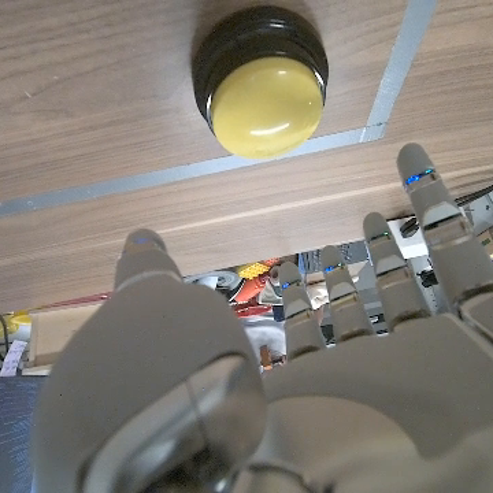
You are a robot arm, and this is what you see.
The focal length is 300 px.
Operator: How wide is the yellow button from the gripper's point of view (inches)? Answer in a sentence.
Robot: That'd be about 2.6 inches.
